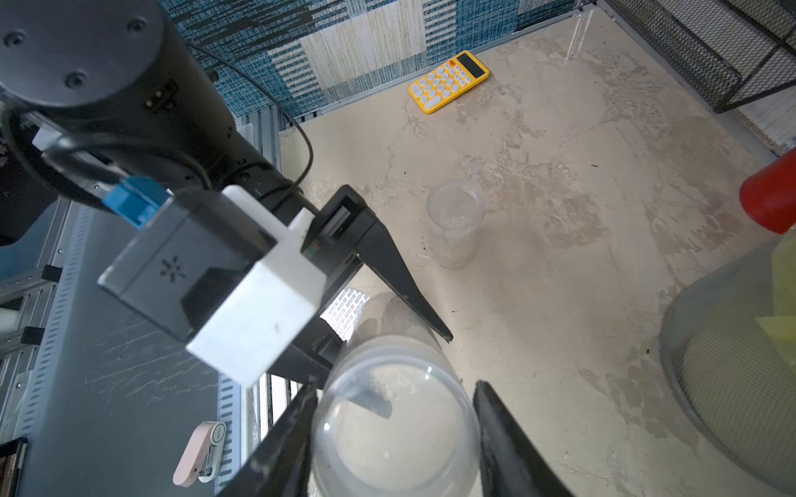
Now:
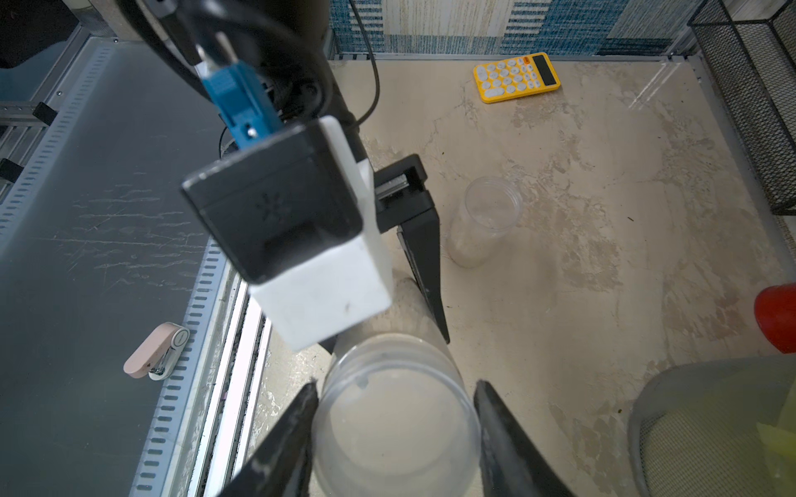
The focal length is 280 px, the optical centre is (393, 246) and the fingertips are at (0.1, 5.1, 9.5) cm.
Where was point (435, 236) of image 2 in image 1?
[390, 246]
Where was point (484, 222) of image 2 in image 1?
[458, 221]
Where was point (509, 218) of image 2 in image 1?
[474, 211]
